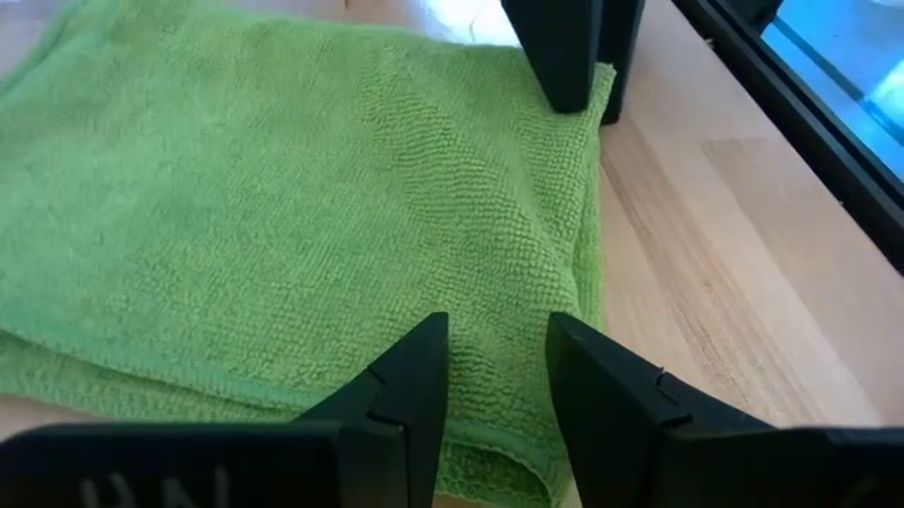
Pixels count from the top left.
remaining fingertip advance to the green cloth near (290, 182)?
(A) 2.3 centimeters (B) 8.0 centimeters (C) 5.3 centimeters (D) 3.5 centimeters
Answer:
C
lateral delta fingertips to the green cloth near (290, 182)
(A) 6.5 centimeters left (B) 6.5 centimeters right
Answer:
A
